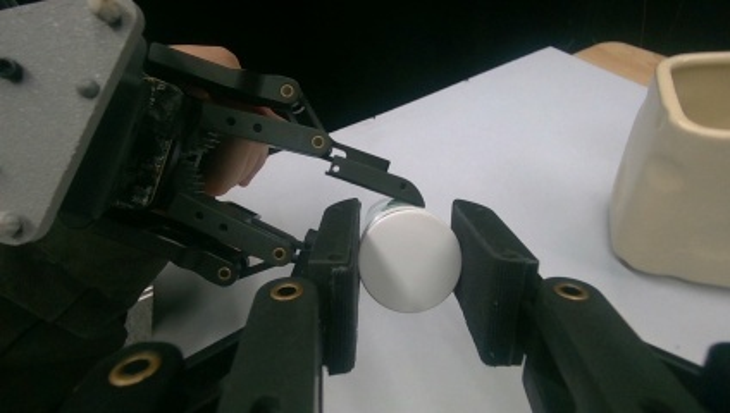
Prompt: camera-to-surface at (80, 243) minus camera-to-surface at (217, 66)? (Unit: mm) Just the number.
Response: 49

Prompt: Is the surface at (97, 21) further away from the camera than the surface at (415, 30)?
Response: No

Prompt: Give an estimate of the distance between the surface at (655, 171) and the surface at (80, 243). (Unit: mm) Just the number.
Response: 296

